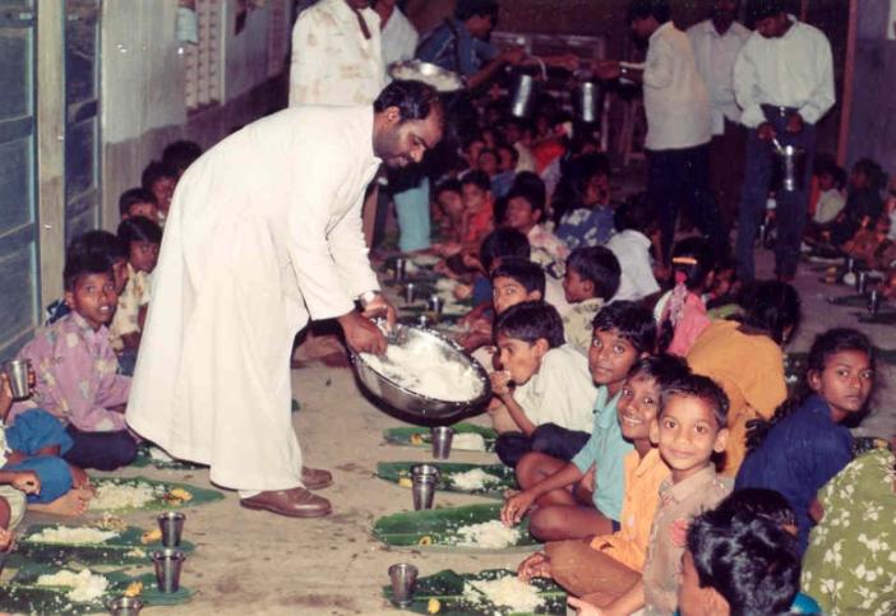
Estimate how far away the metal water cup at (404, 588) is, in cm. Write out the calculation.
Edges: (402, 562), (402, 607)
Actual span ≈ 15.8 cm
Span in the image = 607 − 562 = 45 px
Focal length ≈ 1340 px
Depth = focal length × actual span / span in the image = 1340 × 15.8 / 45 = 470.5 cm
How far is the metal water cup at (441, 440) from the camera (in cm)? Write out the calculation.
Edges: (442, 425), (442, 460)
Actual span ≈ 16.1 cm
Span in the image = 460 − 425 = 35 px
Depth = focal length × actual span / span in the image = 1340 × 16.1 / 35 = 616.4 cm
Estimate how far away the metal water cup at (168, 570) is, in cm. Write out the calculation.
Edges: (169, 548), (169, 593)
Actual span ≈ 15.9 cm
Span in the image = 593 − 548 = 45 px
Depth = focal length × actual span / span in the image = 1340 × 15.9 / 45 = 473.5 cm
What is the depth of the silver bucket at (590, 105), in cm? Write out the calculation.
Edges: (589, 80), (589, 124)
Actual span ≈ 40.2 cm
Span in the image = 124 − 80 = 44 px
Depth = focal length × actual span / span in the image = 1340 × 40.2 / 44 = 1224.3 cm
